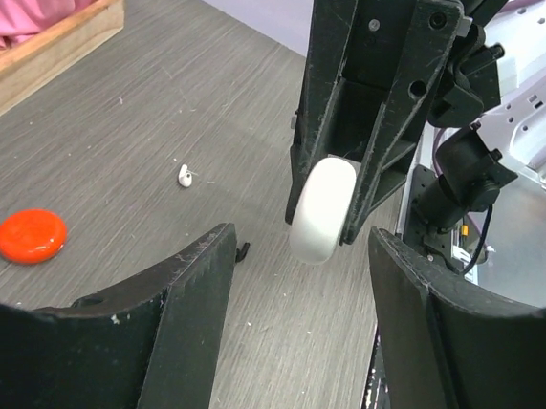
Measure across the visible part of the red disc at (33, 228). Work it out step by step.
Physical span: about 4.8 cm
Opposite edges: (33, 209), (33, 264)
Apparent span = 264 - 209 = 55 px
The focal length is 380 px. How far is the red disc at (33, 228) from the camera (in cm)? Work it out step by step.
Distance from the camera = focal length * physical span / apparent span = 380 * 4.8 / 55 = 33.2 cm
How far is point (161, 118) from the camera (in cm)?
47.6
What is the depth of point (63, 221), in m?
0.35
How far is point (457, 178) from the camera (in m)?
0.45
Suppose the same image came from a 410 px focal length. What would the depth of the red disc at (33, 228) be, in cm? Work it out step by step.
Distance from the camera = focal length * physical span / apparent span = 410 * 4.8 / 55 = 35.8 cm
